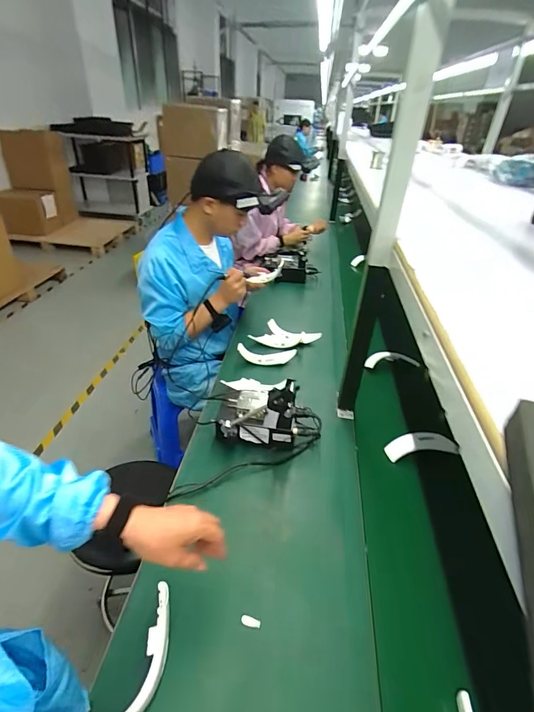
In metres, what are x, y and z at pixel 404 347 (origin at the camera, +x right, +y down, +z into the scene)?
(0.427, -0.027, 1.123)

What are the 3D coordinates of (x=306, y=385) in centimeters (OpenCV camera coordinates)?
(11.3, 8.3, 102.9)

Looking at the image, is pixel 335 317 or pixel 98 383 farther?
pixel 98 383

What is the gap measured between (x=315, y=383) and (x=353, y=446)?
0.730ft

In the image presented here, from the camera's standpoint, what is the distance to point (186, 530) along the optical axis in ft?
1.43

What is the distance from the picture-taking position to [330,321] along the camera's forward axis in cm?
162.7

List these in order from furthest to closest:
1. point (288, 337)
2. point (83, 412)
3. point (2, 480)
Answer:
point (83, 412) > point (288, 337) > point (2, 480)

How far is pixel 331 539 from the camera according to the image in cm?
67.0

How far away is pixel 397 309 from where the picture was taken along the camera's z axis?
103.0 centimetres

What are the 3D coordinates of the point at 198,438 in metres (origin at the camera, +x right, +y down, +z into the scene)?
(-0.162, 0.194, 0.859)

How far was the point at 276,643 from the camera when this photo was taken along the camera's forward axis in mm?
534

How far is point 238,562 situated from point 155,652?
180 mm

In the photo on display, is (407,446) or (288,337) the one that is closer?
(407,446)

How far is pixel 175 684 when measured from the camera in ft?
1.61

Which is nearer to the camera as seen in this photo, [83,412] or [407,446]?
[407,446]

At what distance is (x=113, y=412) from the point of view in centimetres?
212.3

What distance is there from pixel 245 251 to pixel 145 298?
39.34 inches

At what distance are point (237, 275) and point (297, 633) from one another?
894mm

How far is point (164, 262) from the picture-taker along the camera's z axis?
3.609 feet

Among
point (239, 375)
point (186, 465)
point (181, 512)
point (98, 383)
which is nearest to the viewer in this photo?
point (181, 512)

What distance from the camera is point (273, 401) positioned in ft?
2.36

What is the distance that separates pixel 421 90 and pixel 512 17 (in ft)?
5.82

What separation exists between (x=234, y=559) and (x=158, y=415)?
3.328ft
